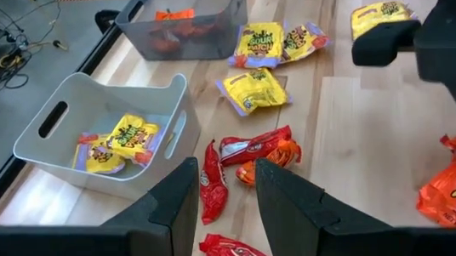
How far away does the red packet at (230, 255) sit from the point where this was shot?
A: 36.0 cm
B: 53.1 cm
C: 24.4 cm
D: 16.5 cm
C
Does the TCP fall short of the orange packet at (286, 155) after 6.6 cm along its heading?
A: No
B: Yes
B
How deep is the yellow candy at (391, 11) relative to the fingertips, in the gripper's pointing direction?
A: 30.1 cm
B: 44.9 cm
A
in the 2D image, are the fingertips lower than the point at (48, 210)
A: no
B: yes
A
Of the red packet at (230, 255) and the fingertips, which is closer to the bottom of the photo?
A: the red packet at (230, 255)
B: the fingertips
A
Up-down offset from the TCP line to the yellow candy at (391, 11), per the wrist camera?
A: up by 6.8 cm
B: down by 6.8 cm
A
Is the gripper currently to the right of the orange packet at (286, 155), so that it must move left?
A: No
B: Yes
A
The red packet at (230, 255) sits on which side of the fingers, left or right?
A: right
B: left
A
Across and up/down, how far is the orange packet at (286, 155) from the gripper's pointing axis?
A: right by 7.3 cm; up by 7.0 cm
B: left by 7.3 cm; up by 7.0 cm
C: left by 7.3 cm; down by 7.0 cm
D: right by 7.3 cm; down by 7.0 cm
D
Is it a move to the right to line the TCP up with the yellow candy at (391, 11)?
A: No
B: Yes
B
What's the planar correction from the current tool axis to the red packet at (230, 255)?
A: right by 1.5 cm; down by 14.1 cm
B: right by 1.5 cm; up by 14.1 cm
A
